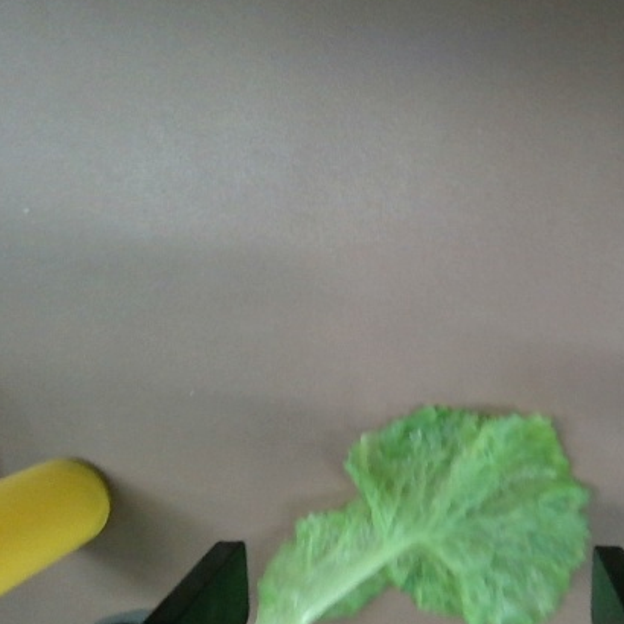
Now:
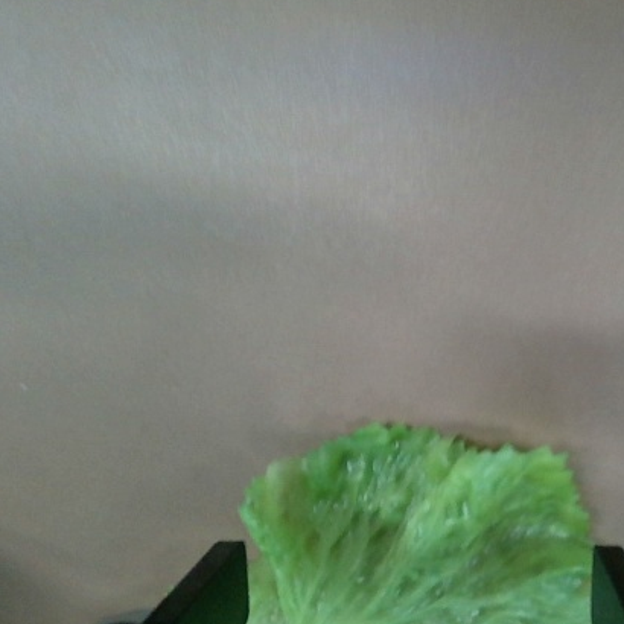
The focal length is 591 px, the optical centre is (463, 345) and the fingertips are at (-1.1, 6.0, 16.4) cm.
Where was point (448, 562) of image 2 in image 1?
[479, 493]
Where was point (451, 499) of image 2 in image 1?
[481, 450]
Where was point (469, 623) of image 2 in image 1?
[494, 533]
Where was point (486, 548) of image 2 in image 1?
[503, 484]
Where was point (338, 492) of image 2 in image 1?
[404, 453]
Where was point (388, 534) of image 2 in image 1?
[439, 479]
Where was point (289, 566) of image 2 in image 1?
[378, 499]
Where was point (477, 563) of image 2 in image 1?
[497, 495]
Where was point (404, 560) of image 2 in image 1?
[450, 494]
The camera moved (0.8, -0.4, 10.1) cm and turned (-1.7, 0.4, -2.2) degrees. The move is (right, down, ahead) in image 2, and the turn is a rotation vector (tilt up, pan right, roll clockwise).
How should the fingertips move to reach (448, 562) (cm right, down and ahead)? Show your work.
Same point in image 1: (479, 493)
Lens distortion: small
Without the rotation = (479, 493) rotated by (1.7, -0.4, 2.2) degrees = (469, 475)
Shift in y = 475 − 562 = -87 px
Pixels from centre = 475 − 345 = 130 px
Depth = (focal length × move down − pixels from centre × move ahead) / shift = (591 × (-0.4) − 130 × 10.1) / (-87) = (-236.4 − 1313) / (-87) = -1549.4 / (-87) = 17.8 cm
Right of the camera = (x − centre x) × depth / focal length = (448 − 463) × 17.8 / 591 = -0.5 cm
Down from the camera = (y − centre y) × depth / focal length = (562 − 345) × 17.8 / 591 = 6.5 cm
From the fingertips = (right, down, depth) − fingertips = (-0.5, 6.5, 17.8) − (-1.1, 6.0, 16.4) = (0.6, 0.5, 1.4) cm
Between the fingers? maybe
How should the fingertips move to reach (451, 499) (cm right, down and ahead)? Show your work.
Same point in image 1: (481, 450)
Lens distortion: small
Without the rotation = (481, 450) rotated by (1.7, -0.4, 2.2) degrees = (473, 433)
Shift in y = 433 − 499 = -66 px
Pixels from centre = 433 − 345 = 88 px
Depth = (focal length × move down − pixels from centre × move ahead) / shift = (591 × (-0.4) − 88 × 10.1) / (-66) = (-236.4 − 888.8) / (-66) = -1125.2 / (-66) = 17.0 cm
Right of the camera = (x − centre x) × depth / focal length = (451 − 463) × 17.0 / 591 = -0.3 cm
Down from the camera = (y − centre y) × depth / focal length = (499 − 345) × 17.0 / 591 = 4.4 cm
From the fingertips = (right, down, depth) − fingertips = (-0.3, 4.4, 17.0) − (-1.1, 6.0, 16.4) = (0.8, -1.6, 0.6) cm
Between the fingers? maybe
